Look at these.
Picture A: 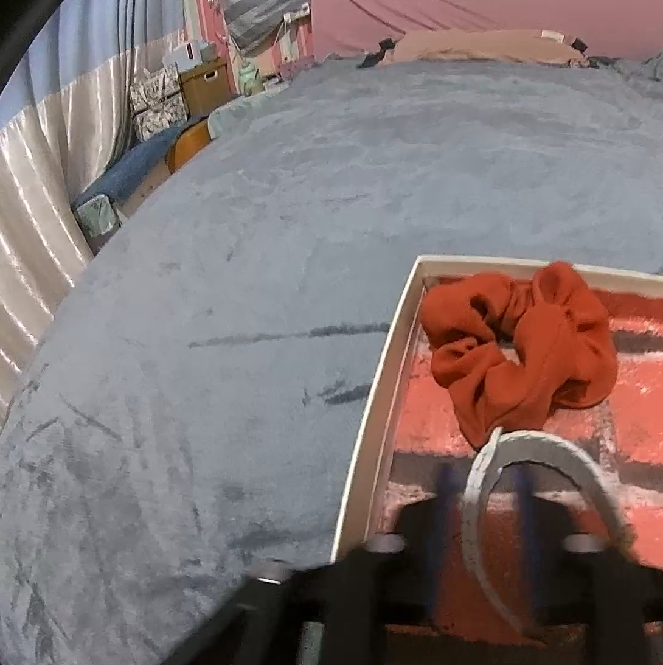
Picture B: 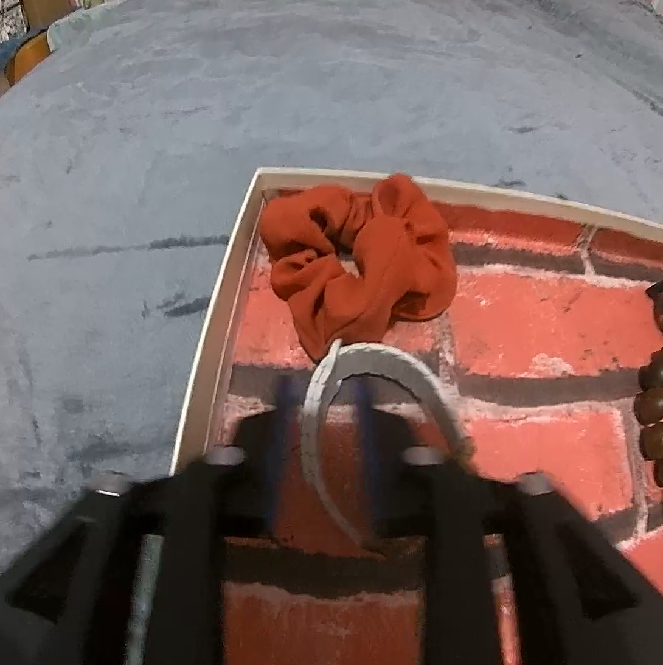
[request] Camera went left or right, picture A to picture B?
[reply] Right.
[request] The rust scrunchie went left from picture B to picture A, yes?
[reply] No.
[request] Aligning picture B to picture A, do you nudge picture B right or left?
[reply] Right.
